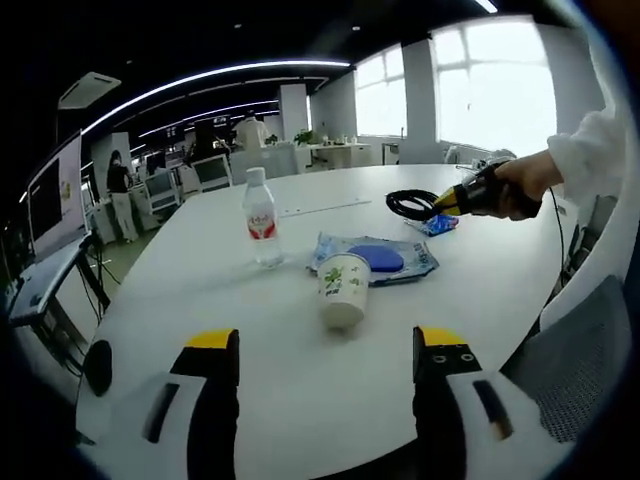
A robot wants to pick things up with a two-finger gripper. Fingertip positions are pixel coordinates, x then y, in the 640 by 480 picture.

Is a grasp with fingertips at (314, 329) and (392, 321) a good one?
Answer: No

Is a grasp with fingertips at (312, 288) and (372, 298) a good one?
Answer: Yes

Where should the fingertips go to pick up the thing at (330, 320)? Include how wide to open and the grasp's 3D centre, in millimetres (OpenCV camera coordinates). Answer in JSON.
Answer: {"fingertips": [[310, 290], [375, 292]], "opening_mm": 84, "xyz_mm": [21, 69, 264]}

